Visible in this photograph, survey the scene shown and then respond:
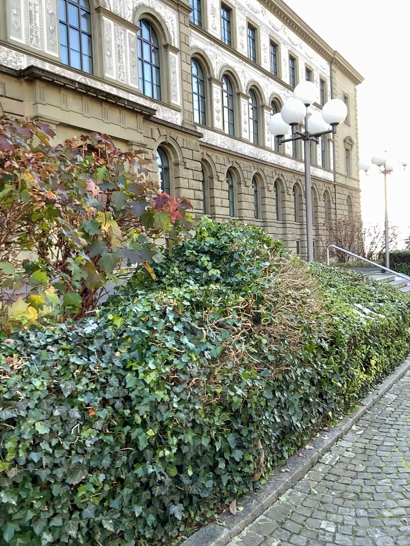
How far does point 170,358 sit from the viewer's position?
2617 mm

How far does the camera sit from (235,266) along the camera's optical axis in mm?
3789

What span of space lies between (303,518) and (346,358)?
221 centimetres

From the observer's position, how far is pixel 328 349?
15.0 ft

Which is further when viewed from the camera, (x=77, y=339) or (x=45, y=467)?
(x=77, y=339)

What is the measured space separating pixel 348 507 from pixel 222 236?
227 centimetres

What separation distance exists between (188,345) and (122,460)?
762mm

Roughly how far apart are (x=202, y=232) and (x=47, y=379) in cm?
229

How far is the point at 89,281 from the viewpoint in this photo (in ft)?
9.51

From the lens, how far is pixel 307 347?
3943 mm

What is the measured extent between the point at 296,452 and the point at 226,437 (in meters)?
1.08

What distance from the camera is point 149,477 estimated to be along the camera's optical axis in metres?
2.41

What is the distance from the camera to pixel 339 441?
3.97 meters

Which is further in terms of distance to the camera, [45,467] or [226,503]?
[226,503]

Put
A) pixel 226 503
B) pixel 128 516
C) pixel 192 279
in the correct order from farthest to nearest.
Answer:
pixel 192 279
pixel 226 503
pixel 128 516

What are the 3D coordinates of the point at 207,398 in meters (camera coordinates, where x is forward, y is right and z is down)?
(2.80, 0.02, 0.81)

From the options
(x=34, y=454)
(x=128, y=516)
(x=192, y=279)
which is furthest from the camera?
(x=192, y=279)

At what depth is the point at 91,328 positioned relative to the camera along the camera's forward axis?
251 centimetres

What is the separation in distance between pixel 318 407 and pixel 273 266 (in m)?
1.34

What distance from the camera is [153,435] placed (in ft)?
7.96

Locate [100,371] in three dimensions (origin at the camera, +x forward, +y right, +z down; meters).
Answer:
(2.32, -0.53, 0.53)

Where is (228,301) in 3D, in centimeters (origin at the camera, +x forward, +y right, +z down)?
(316, 17, 24)

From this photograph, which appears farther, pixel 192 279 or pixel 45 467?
pixel 192 279
